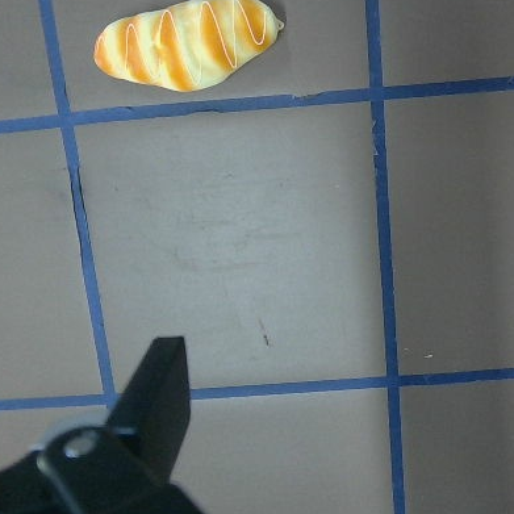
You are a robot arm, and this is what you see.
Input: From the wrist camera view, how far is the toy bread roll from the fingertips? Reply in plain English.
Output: That's about 322 millimeters.
